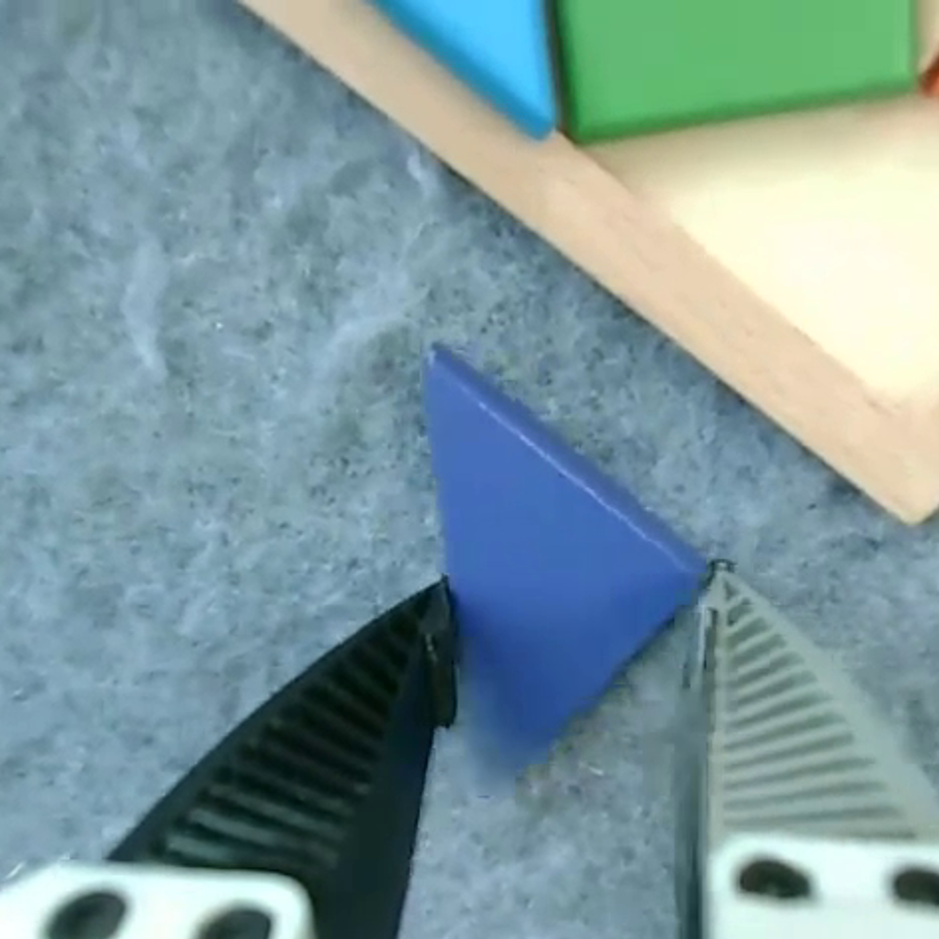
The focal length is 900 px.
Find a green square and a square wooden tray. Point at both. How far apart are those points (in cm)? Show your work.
Green square: pixel (645, 64), depth ~ 9.2 cm
Square wooden tray: pixel (902, 273), depth ~ 10.5 cm
Gap across the image ~ 3.7 cm
Depth gap = 10.5 - 9.2 = 1.3 cm
Total distance = sqrt(gap across the image**2 + depth gap**2) = sqrt(3.7**2 + 1.3**2) = 3.9 cm
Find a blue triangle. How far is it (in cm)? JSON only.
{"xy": [565, 575], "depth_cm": 11.7}
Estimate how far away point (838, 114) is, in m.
0.100
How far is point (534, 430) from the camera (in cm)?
11.4
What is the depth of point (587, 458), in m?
0.118
